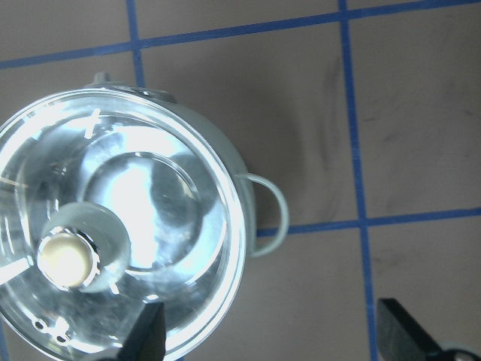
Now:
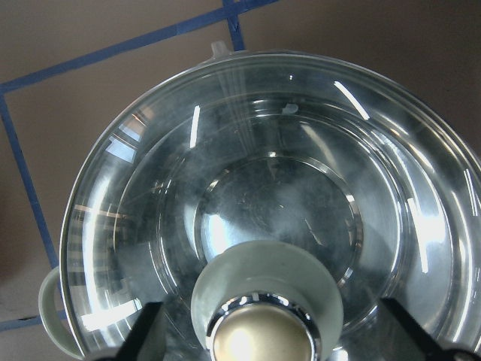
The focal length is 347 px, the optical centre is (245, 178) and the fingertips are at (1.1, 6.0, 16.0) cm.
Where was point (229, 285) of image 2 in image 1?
[70, 222]
